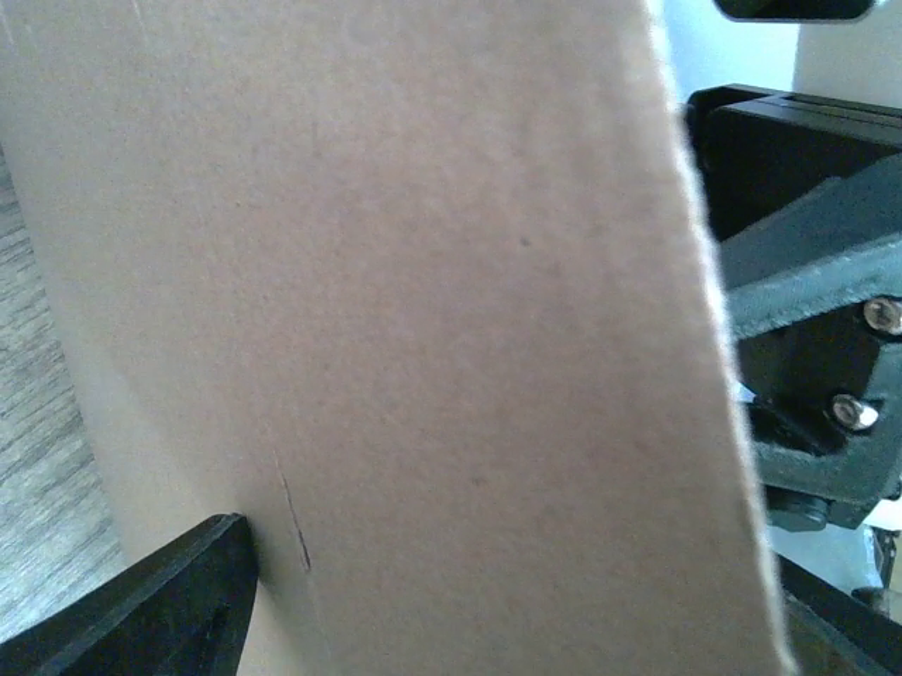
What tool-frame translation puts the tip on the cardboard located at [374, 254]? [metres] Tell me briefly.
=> That's 0.009 m to the left, 0.056 m up and 0.018 m back.
